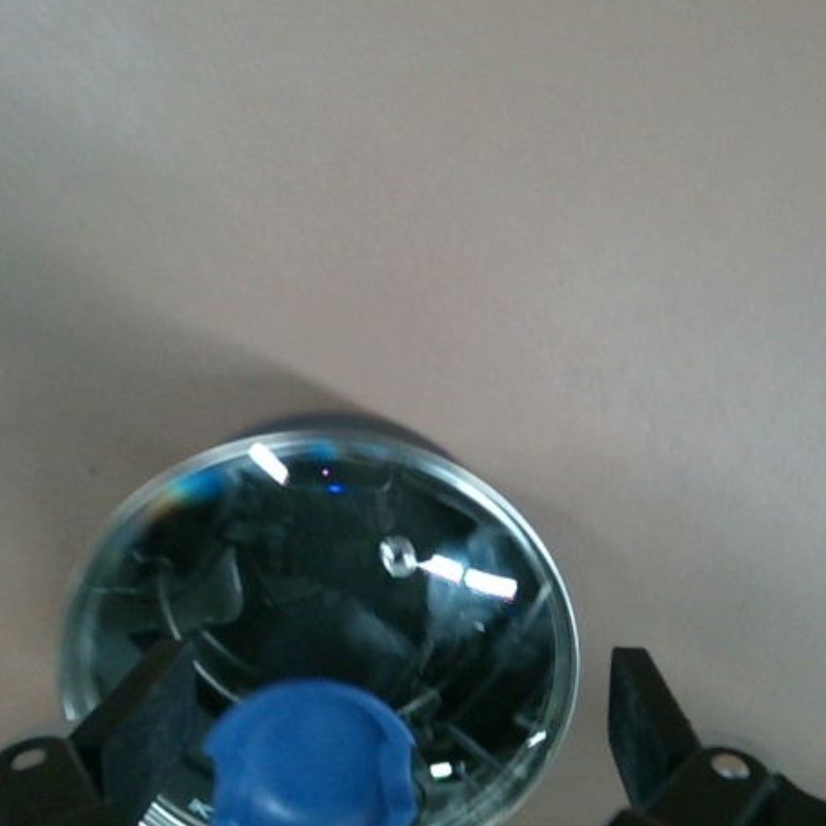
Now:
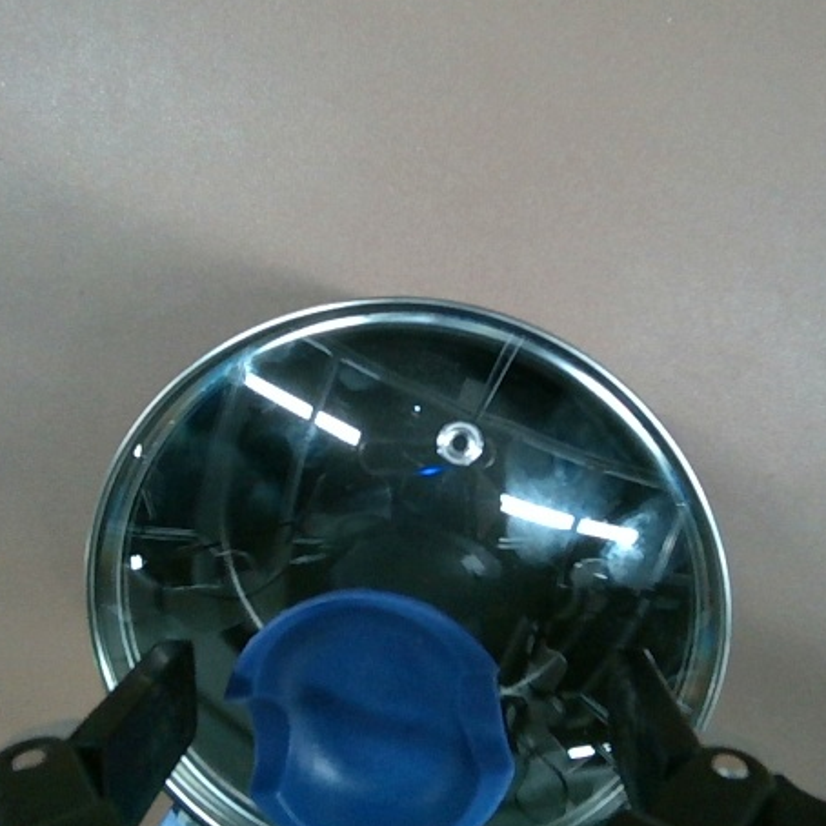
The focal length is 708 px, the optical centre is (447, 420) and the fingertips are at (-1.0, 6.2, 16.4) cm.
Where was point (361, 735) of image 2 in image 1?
[302, 781]
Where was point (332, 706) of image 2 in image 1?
[282, 760]
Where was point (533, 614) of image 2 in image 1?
[421, 661]
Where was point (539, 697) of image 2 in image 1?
[416, 726]
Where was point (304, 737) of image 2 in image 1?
[259, 781]
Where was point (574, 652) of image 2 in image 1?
[448, 690]
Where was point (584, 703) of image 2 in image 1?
[450, 731]
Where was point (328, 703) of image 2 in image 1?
[280, 758]
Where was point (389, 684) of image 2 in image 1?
[328, 746]
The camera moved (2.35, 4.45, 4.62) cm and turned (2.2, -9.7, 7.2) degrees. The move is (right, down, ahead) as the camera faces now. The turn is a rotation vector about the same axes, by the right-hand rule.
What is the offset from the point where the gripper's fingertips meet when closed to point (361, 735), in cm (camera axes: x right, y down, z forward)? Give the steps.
In image 1: (302, 781)
Lens distortion: small
Corrected for the turn = (302, 781) rotated by (-2.2, 9.7, -7.2) degrees = (470, 818)
Parallax in x = 470 − 361 = 109 px
Pixels from centre = 470 − 447 = 23 px
Depth = (focal length × move right − pixels from centre × move ahead) ÷ parallax = (708 × 2.35 − 23 × 4.62) ÷ 109 = (1663.8 − 106.26) ÷ 109 = 1557.54 ÷ 109 = 14.3 cm
Right of the camera = (x − centre x) × depth ÷ focal length = (361 − 447) × 14.3 ÷ 708 = -1.7 cm
Down from the camera = (y − centre y) × depth ÷ focal length = (735 − 420) × 14.3 ÷ 708 = 6.4 cm
From the fingertips = (right, down, depth) − fingertips = (-1.7, 6.4, 14.3) − (-1.0, 6.2, 16.4) = (-0.7, 0.2, -2.1) cm
Between the fingers? yes
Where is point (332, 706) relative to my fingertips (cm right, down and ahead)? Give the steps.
In image 1: (282, 760)
Lens distortion: small
Corrected for the turn = (282, 760) rotated by (-2.2, 9.7, -7.2) degrees = (448, 798)
Parallax in x = 448 − 332 = 116 px
Pixels from centre = 448 − 447 = 1 px
Depth = (focal length × move right − pixels from centre × move ahead) ÷ parallax = (708 × 2.35 − 1 × 4.62) ÷ 116 = (1663.8 − 4.62) ÷ 116 = 1659.18 ÷ 116 = 14.3 cm
Right of the camera = (x − centre x) × depth ÷ focal length = (332 − 447) × 14.3 ÷ 708 = -2.3 cm
Down from the camera = (y − centre y) × depth ÷ focal length = (706 − 420) × 14.3 ÷ 708 = 5.8 cm
From the fingertips = (right, down, depth) − fingertips = (-2.3, 5.8, 14.3) − (-1.0, 6.2, 16.4) = (-1.3, -0.4, -2.1) cm
Between the fingers? yes
